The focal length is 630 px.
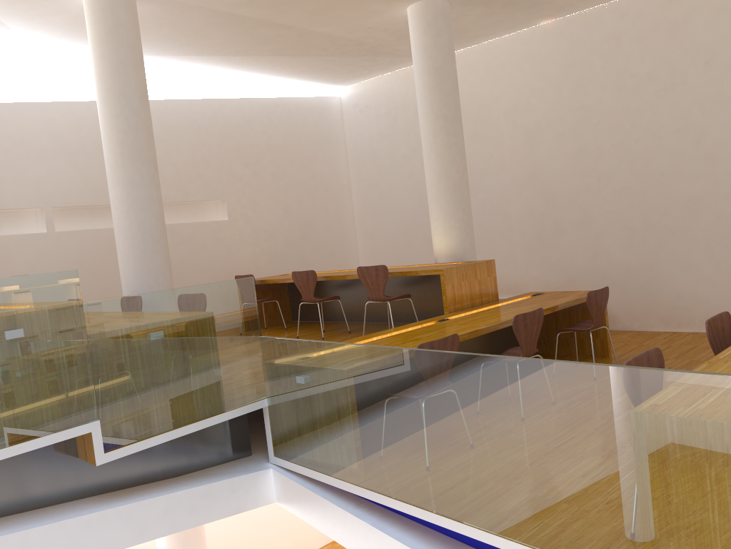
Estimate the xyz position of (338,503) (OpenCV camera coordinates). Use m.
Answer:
(-0.15, 1.26, 3.49)

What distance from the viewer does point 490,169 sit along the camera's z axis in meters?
7.86

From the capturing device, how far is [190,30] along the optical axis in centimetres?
642

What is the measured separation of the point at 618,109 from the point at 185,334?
17.1 feet

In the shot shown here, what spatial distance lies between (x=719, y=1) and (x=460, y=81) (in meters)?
2.99

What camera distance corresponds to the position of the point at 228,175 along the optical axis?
26.7ft

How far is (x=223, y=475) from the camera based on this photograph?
380 centimetres

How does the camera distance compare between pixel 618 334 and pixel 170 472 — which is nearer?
pixel 170 472

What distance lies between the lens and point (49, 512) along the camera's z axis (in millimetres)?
3136

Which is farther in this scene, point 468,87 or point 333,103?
point 333,103

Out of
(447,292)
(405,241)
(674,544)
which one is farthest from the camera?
(405,241)

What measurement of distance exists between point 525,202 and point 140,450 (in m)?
5.53

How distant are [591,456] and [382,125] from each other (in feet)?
24.1

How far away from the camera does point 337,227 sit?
9426 millimetres

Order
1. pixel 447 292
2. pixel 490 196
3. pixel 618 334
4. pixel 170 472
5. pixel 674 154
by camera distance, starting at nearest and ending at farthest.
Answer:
pixel 170 472
pixel 447 292
pixel 674 154
pixel 618 334
pixel 490 196

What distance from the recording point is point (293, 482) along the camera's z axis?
3797 millimetres

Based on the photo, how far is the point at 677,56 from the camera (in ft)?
20.3

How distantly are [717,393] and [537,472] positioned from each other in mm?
794

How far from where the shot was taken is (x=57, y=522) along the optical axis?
2.99 meters

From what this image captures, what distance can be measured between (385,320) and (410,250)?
224cm

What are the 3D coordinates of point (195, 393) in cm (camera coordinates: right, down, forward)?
(-97, 68, 363)

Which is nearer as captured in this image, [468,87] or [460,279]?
[460,279]

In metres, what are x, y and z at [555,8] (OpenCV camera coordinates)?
(2.00, -2.80, 6.69)
